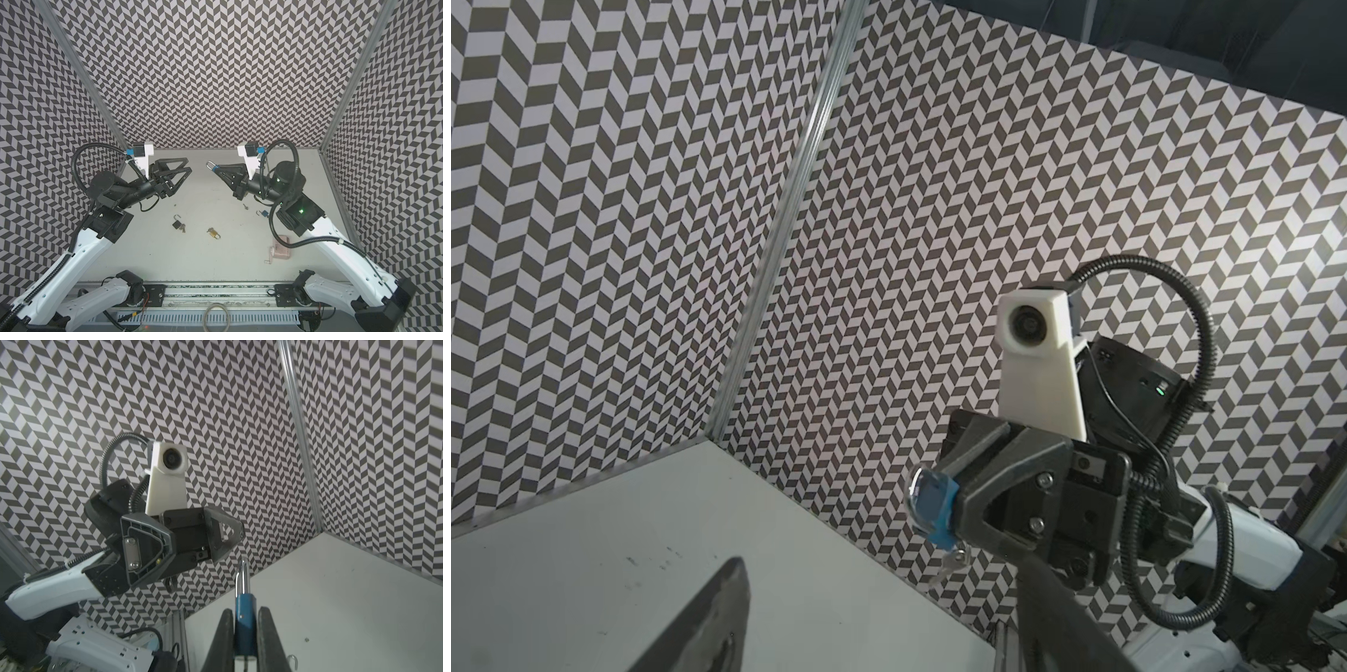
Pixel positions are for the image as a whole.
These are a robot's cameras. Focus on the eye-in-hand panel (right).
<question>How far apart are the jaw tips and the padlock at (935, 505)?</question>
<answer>Roughly 0.064m.</answer>
